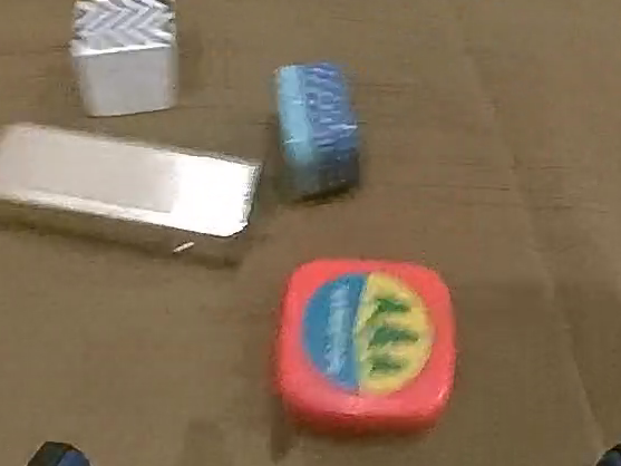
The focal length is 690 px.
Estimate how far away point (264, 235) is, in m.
0.21
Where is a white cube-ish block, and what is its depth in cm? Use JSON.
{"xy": [123, 36], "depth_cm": 21.2}
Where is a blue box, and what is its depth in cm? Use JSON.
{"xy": [321, 136], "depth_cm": 20.3}
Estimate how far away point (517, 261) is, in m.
0.22
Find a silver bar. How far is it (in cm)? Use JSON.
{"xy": [178, 202], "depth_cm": 19.6}
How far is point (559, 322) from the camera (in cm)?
20.9
